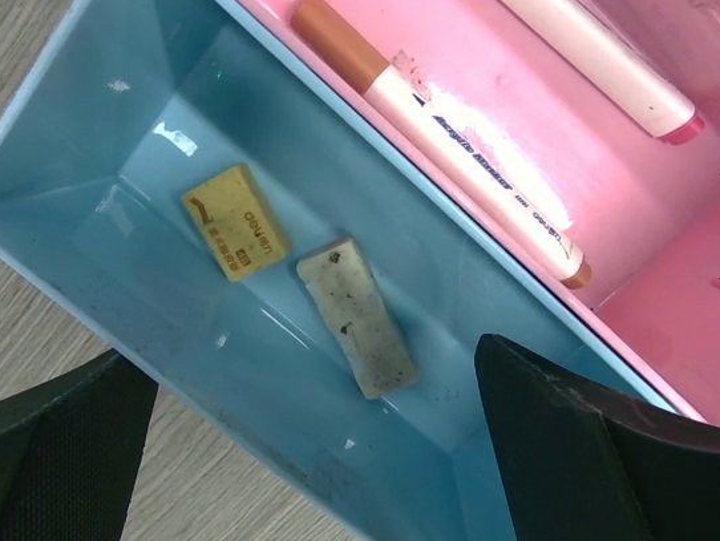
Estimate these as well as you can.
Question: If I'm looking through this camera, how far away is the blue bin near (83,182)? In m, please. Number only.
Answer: 0.150

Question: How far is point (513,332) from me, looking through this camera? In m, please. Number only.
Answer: 0.187

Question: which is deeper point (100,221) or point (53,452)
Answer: point (100,221)

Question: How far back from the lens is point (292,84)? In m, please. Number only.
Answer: 0.165

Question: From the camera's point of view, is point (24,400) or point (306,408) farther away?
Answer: point (306,408)

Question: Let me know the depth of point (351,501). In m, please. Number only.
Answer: 0.131

